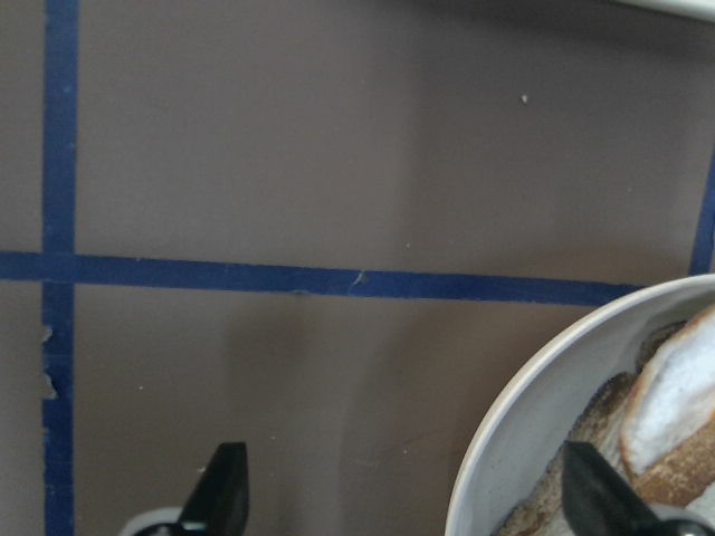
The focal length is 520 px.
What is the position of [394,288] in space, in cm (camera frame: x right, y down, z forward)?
(1.3, 0.7, 19.1)

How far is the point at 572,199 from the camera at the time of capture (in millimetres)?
196

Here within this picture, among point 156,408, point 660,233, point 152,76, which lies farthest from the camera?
point 660,233

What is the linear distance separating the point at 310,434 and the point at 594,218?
137 millimetres

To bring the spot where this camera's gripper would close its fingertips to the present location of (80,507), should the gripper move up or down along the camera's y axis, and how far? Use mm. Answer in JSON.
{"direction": "down", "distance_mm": 29}

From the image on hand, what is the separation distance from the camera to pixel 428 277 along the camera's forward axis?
192 millimetres

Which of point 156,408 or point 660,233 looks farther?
point 660,233

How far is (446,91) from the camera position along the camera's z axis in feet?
0.593

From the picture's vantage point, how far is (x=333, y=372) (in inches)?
7.62

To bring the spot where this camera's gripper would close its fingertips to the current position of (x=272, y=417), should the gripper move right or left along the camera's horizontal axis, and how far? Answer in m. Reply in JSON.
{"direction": "left", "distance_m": 0.045}

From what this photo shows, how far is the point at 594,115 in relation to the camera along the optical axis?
0.627 feet

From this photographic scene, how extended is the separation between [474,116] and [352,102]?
0.044 metres

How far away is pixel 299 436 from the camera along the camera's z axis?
0.643 ft

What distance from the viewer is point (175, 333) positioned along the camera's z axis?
7.12 inches

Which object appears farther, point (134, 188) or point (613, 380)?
point (613, 380)

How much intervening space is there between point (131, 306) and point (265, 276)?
46mm

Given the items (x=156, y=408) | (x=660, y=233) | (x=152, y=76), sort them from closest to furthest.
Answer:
(x=152, y=76)
(x=156, y=408)
(x=660, y=233)

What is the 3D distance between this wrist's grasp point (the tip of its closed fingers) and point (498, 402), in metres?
0.042

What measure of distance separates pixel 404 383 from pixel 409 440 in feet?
0.079

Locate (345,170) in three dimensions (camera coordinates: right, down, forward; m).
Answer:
(-0.005, -0.035, 0.180)

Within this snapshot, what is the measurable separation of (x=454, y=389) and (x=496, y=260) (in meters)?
0.053

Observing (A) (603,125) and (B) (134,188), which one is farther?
(A) (603,125)

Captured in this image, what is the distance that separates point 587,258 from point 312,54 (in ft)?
0.418

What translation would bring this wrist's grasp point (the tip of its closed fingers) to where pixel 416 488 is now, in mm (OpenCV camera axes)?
(10, 31, 49)

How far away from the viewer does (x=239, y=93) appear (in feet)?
0.556

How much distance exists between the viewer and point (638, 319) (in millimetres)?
198

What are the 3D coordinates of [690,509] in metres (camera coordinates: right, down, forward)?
(0.111, 0.081, 0.173)
